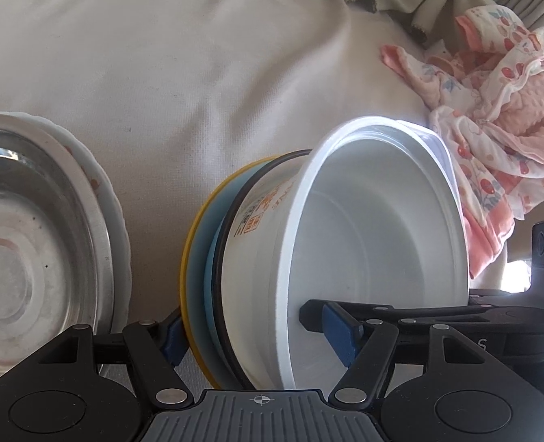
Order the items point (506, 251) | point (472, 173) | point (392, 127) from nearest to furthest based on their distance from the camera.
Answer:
point (392, 127), point (472, 173), point (506, 251)

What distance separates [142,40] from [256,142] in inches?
5.60

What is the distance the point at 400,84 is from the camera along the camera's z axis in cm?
37.9

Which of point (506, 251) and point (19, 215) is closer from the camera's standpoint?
point (19, 215)

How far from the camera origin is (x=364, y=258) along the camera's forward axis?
0.580 feet

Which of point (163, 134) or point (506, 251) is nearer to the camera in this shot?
point (163, 134)

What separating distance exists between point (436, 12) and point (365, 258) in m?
0.61

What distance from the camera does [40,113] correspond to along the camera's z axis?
0.549 ft

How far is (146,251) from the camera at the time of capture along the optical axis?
183 millimetres

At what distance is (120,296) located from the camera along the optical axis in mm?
138

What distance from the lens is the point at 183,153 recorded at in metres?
0.21

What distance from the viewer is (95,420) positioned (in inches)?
1.75

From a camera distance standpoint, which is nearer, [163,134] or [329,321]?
[329,321]

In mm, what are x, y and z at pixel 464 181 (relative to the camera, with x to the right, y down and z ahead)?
(260, -55, 351)

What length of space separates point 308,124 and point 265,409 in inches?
9.98

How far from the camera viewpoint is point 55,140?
0.12m

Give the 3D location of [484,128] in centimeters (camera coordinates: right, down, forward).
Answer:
(32.6, -14.5, 37.1)

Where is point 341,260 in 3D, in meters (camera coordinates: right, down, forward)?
(0.040, 0.023, 0.174)

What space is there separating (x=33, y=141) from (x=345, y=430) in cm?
17.3

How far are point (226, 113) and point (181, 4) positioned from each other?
152 millimetres

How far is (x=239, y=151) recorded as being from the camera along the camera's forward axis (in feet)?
0.76

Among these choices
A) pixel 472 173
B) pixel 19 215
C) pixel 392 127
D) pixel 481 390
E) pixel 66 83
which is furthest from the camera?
pixel 472 173

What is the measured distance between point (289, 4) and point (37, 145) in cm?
34.8
